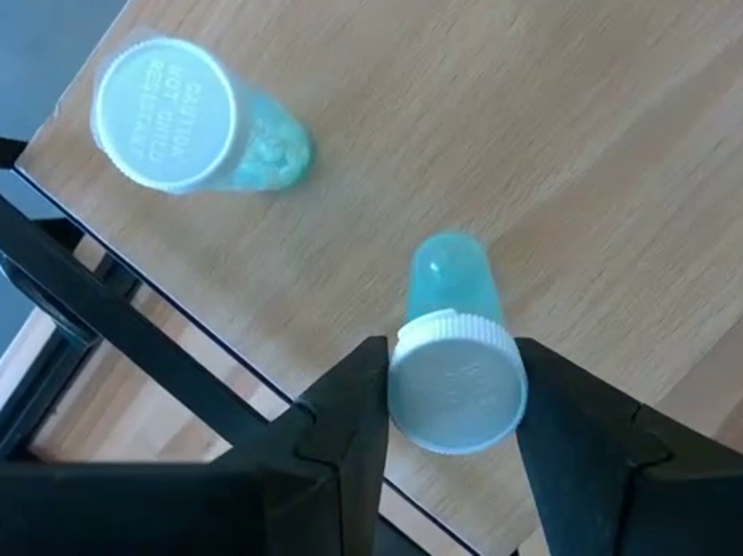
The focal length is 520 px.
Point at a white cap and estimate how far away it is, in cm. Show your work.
Pixel: (459, 386)
Edge pixels: (458, 313), (458, 453)
Size in pixels = 453 - 313 = 140 px
Physical size ~ 2.5 cm
Depth = focal length * physical size / size in pixels = 520 * 2.5 / 140 = 9.3 cm
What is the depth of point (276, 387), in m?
0.163
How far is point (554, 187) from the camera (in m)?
0.144
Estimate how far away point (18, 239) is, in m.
0.126
